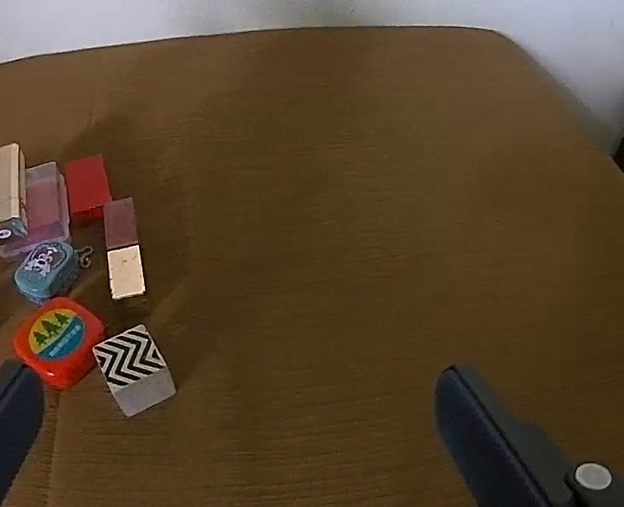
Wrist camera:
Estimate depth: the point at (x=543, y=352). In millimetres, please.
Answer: Its depth is about 290 mm.
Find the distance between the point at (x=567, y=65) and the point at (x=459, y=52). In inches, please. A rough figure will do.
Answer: Best guess: 9 in.
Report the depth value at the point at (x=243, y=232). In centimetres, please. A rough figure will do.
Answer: Roughly 34 cm from the viewpoint.
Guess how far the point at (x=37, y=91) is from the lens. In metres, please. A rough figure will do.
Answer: Looks like 0.45 m.
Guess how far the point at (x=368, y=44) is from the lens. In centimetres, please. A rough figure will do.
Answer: It's roughly 52 cm from the lens.
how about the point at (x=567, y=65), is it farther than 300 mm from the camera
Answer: Yes.
